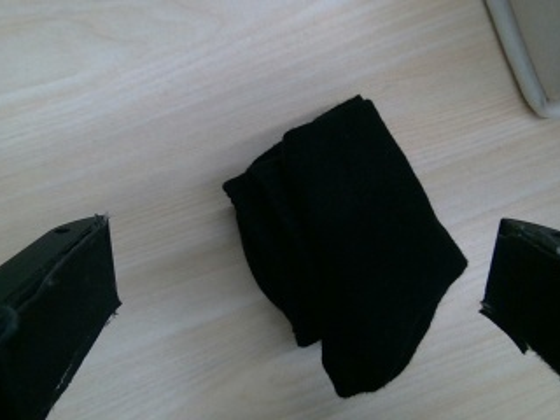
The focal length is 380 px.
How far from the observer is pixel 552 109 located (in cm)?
18.3

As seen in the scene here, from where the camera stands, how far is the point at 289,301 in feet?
0.505

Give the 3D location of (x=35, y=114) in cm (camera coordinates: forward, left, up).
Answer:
(16.3, 10.8, 4.2)

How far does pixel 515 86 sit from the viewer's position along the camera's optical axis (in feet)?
0.641

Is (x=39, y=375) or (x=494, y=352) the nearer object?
(x=39, y=375)

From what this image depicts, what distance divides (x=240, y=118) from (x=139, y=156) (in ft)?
0.161

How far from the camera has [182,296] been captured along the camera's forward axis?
165 mm

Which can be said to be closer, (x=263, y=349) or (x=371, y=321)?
(x=371, y=321)

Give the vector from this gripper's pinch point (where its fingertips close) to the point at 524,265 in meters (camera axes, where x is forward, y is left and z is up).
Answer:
(-0.034, -0.045, -0.004)

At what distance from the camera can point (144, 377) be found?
161mm

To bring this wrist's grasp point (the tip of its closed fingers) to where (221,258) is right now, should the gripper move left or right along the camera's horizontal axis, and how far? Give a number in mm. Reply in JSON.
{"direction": "left", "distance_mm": 32}

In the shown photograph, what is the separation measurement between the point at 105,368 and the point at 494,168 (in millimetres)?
203

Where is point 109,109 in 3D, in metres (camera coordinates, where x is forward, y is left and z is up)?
(0.168, 0.077, 0.045)

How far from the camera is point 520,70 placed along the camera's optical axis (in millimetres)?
188

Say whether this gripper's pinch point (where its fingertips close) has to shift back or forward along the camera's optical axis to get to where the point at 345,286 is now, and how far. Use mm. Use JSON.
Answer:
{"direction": "forward", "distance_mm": 31}

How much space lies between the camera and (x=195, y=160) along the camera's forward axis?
171mm

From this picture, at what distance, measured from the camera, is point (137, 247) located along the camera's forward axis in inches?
6.48

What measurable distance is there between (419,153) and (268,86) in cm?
7.9

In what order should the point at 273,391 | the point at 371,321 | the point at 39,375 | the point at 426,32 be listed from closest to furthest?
the point at 39,375 → the point at 371,321 → the point at 273,391 → the point at 426,32

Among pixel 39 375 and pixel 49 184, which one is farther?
pixel 49 184

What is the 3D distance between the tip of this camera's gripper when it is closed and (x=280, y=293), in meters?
0.050

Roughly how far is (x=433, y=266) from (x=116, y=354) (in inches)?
5.38

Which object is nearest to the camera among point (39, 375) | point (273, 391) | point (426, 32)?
point (39, 375)

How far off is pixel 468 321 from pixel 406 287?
5.6 cm

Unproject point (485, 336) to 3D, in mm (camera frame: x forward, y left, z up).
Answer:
(183, -97, -60)

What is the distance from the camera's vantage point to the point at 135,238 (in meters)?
0.165

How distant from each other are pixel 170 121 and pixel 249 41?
0.176ft
